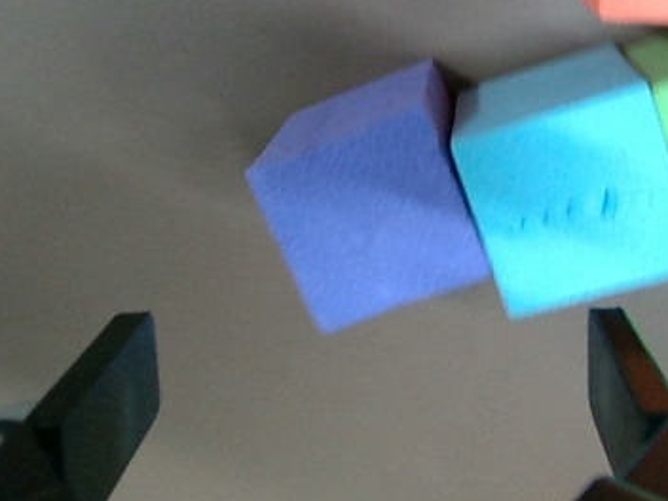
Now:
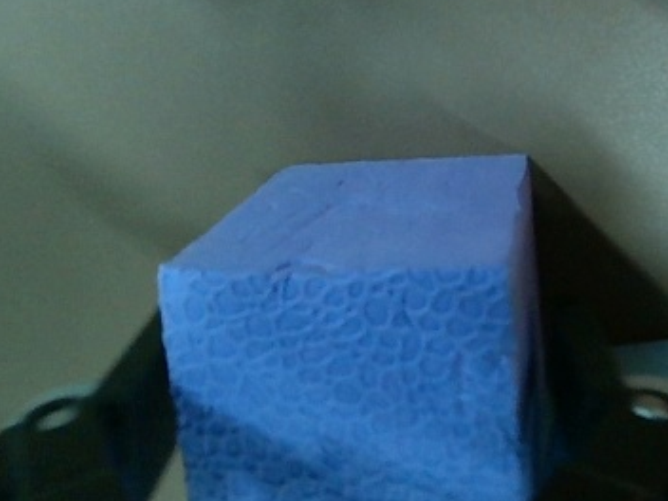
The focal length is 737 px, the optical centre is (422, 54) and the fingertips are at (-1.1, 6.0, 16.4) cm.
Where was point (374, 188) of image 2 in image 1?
[348, 103]
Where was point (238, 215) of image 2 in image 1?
[277, 138]
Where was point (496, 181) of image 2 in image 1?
[414, 76]
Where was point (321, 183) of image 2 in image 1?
[317, 111]
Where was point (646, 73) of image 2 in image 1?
out of view
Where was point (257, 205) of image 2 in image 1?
[285, 132]
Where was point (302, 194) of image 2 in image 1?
[309, 119]
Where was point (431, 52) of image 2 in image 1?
[359, 16]
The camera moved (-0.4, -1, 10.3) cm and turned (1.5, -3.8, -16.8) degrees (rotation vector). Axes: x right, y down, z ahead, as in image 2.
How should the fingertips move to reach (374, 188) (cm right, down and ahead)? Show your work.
Match in image 1: (348, 103)
Lens distortion: small
Without the rotation = (348, 103) rotated by (-1.5, 3.8, 16.8) degrees = (383, 106)
Shift in y = 106 - 188 = -82 px
Pixels from centre = 106 - 54 = 52 px
Depth = (focal length * move down - pixels from centre * move ahead) / shift = (737 * (-1) - 52 * 10.3) / (-82) = (-737 - 535.6) / (-82) = -1272.6 / (-82) = 15.5 cm
Right of the camera = (x - centre x) * depth / focal length = (374 - 422) * 15.5 / 737 = -1.0 cm
Down from the camera = (y - centre y) * depth / focal length = (188 - 54) * 15.5 / 737 = 2.8 cm
From the fingertips = (right, down, depth) - fingertips = (-1.0, 2.8, 15.5) - (-1.1, 6.0, 16.4) = (0.1, -3.2, -0.9) cm
Between the fingers? no
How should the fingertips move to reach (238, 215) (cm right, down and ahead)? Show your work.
Match in image 1: (277, 138)
Lens distortion: small
Without the rotation = (277, 138) rotated by (-1.5, 3.8, 16.8) degrees = (306, 118)
Shift in y = 118 - 215 = -97 px
Pixels from centre = 118 - 54 = 64 px
Depth = (focal length * move down - pixels from centre * move ahead) / shift = (737 * (-1) - 64 * 10.3) / (-97) = (-737 - 659.2) / (-97) = -1396.2 / (-97) = 14.4 cm
Right of the camera = (x - centre x) * depth / focal length = (238 - 422) * 14.4 / 737 = -3.6 cm
Down from the camera = (y - centre y) * depth / focal length = (215 - 54) * 14.4 / 737 = 3.1 cm
From the fingertips = (right, down, depth) - fingertips = (-3.6, 3.1, 14.4) - (-1.1, 6.0, 16.4) = (-2.5, -2.9, -2.0) cm
Between the fingers? no
